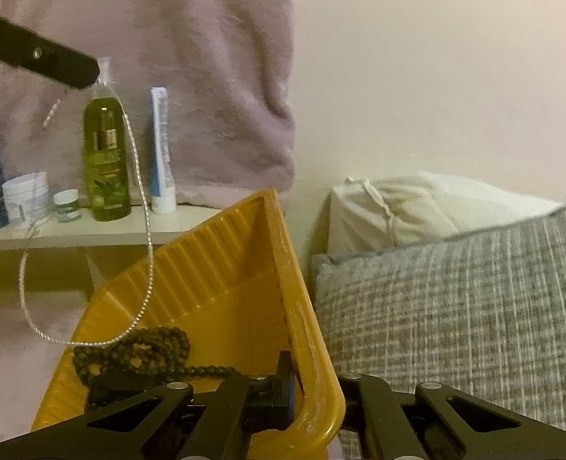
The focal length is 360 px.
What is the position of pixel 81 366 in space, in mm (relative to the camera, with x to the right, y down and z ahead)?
(-148, 94, 224)

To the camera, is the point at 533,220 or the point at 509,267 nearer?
the point at 509,267

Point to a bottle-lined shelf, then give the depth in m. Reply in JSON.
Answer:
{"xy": [57, 232], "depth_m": 0.345}

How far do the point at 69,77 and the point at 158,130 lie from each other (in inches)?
7.88

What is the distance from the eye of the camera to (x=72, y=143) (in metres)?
0.374

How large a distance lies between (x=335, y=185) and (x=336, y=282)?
165 millimetres

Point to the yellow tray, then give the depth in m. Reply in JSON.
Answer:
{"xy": [224, 287], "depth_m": 0.317}

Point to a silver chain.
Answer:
(150,265)

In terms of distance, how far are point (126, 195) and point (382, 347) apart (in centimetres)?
30.2

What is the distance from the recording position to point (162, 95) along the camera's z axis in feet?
1.138

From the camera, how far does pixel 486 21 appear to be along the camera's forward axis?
0.374m

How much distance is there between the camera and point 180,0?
32.2cm

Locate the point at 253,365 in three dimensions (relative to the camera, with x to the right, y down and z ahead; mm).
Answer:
(-20, 86, 223)

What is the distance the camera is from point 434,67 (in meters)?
0.402

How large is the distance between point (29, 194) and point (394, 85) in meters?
0.446

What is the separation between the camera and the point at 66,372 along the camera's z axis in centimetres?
21.1

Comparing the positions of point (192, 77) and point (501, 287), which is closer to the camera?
point (501, 287)

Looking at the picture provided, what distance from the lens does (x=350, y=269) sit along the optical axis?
327mm

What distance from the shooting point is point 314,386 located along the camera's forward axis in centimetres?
10.0

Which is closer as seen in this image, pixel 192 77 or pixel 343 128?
pixel 192 77
